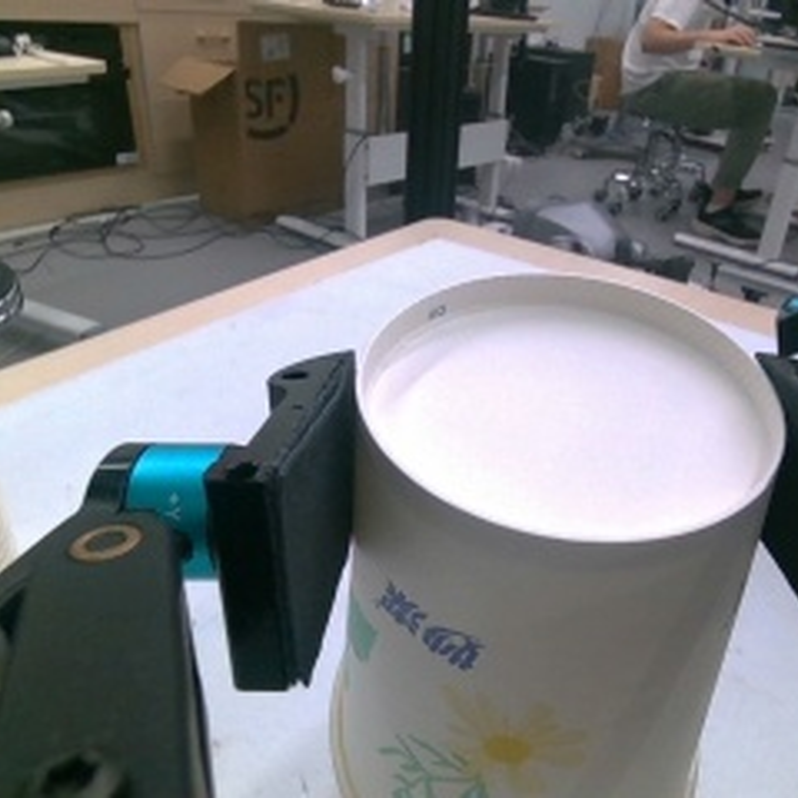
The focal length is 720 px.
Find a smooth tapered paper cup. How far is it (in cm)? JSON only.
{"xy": [570, 453], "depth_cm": 9.1}
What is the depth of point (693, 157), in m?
3.697
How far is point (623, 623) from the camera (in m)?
0.082
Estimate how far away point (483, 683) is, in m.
0.087
